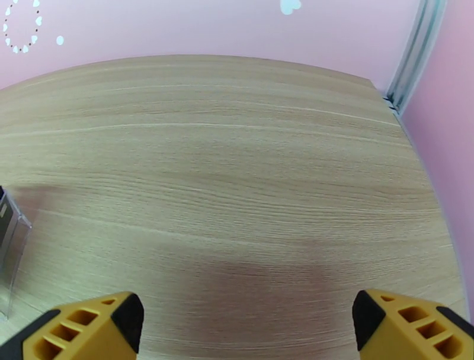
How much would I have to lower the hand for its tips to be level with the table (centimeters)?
The drop is 7.1 centimetres.

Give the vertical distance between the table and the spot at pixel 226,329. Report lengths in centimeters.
Its height is 0.0 centimetres.

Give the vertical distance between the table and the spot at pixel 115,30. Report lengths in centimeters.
It's 5.9 centimetres up.

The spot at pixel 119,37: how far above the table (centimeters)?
It's 4.3 centimetres up.

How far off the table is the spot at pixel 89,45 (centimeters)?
It's 3.8 centimetres up.

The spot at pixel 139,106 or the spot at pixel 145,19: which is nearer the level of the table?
It's the spot at pixel 139,106.

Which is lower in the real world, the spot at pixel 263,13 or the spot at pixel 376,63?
The spot at pixel 376,63 is lower.

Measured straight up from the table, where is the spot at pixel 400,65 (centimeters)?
Its height is 5.2 centimetres.

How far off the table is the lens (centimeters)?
The camera is at 17.2 centimetres.

